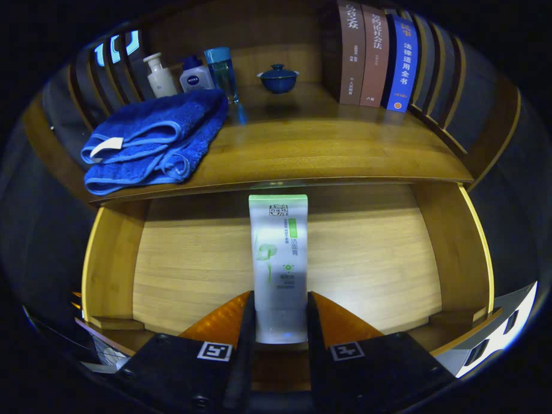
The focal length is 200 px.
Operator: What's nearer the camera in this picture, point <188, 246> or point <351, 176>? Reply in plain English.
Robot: Point <351, 176> is closer to the camera.
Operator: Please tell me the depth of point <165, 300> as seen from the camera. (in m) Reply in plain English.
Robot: Somewhere near 0.239 meters.
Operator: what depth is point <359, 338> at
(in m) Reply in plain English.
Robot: That's 0.066 meters.
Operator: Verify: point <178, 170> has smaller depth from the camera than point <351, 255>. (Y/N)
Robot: Y
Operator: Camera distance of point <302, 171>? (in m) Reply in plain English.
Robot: I'd estimate 0.190 meters.
